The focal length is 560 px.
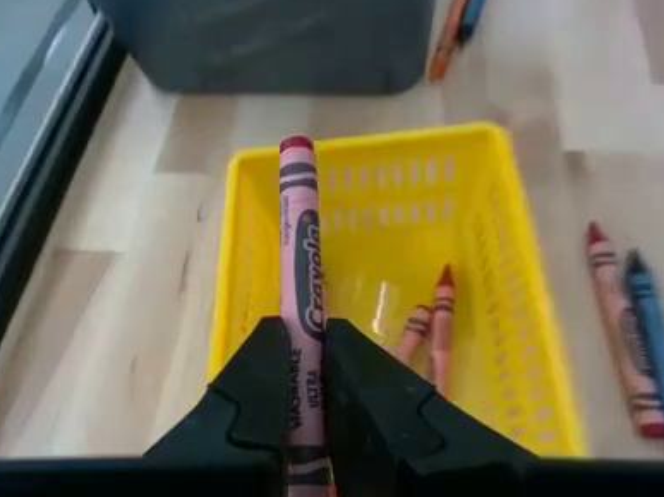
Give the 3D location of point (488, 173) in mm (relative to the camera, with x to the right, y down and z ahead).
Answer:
(61, -30, 233)

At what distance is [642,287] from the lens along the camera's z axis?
244mm

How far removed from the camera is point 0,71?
1775 mm

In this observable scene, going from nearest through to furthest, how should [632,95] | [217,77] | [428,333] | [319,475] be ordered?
[319,475] → [428,333] → [632,95] → [217,77]

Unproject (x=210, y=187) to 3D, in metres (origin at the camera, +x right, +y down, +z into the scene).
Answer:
(-0.069, -0.034, 0.306)

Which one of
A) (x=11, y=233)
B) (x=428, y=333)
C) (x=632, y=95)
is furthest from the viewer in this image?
(x=632, y=95)

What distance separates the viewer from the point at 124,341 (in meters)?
0.26

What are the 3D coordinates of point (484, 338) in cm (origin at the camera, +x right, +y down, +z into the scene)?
(6.1, 3.7, 23.7)

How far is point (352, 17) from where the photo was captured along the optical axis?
0.28 m

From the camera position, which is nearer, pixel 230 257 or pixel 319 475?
pixel 319 475

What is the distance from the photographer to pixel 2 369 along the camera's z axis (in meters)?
0.26

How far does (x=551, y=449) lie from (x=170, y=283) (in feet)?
0.60

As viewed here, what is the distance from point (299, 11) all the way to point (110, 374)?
0.661 ft

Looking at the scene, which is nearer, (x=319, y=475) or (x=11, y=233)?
(x=319, y=475)

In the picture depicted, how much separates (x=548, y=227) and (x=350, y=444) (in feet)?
0.72

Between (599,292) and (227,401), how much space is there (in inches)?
8.63

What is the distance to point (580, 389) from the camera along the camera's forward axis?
9.06 inches

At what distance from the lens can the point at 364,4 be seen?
0.27 metres

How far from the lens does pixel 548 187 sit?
281mm

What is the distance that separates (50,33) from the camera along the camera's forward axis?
1846mm

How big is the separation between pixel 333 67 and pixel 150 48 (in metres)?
0.11

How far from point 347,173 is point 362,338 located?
15.6 centimetres

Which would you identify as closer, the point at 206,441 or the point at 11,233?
the point at 206,441
